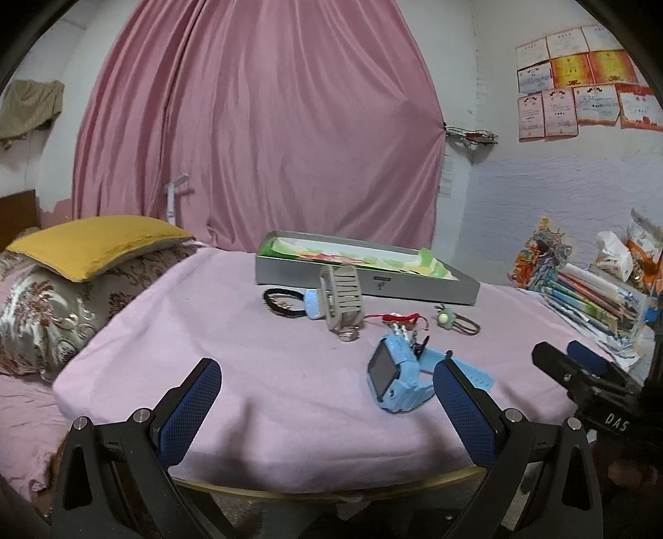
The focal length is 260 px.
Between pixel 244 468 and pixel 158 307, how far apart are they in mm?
195

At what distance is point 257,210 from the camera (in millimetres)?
1286

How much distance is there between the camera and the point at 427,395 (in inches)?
5.95

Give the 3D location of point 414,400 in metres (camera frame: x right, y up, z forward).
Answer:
(0.056, -0.072, 0.148)

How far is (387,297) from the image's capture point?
344 millimetres

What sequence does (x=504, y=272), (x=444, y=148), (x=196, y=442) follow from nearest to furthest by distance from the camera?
(x=196, y=442) < (x=504, y=272) < (x=444, y=148)

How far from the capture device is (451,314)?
28.0 centimetres

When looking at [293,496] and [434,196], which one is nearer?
[293,496]

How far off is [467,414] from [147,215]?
1.597 meters

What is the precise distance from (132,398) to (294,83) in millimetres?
1476

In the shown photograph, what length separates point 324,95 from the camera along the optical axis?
1.054 m

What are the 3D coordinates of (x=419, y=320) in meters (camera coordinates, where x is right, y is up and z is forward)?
(0.111, -0.037, 0.296)

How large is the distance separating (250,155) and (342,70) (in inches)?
27.68

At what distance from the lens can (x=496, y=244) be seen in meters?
1.107

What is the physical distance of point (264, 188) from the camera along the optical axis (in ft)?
4.092

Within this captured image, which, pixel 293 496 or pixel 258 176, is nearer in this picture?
pixel 293 496

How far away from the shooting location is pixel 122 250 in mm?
447

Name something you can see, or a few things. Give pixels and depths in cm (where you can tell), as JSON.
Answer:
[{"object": "yellow pillow", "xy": [95, 245]}, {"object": "grey tray", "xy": [365, 286]}, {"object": "red cord bracelet", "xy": [400, 318]}, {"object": "bead", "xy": [443, 319], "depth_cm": 28.2}, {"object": "ring", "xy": [349, 334]}, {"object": "pink curtain", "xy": [257, 125], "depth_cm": 110.3}]
